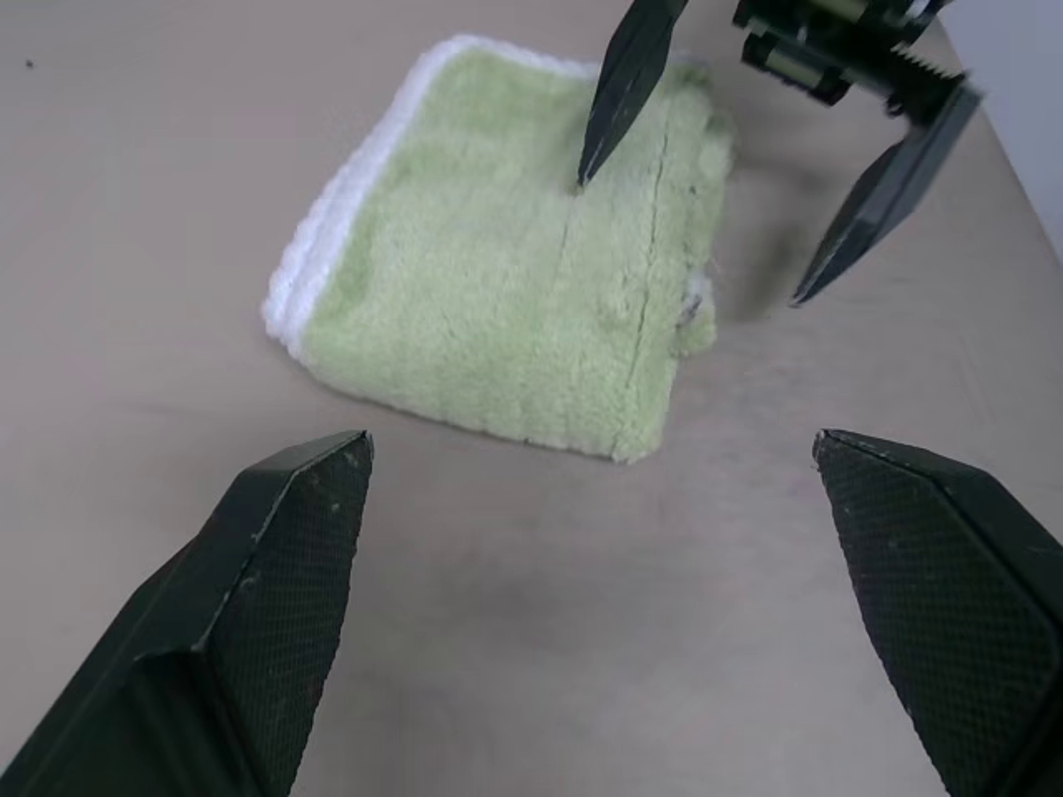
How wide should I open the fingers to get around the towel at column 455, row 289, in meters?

Close to 0.122 meters.

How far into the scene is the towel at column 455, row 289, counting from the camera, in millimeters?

Depth: 184 millimeters.

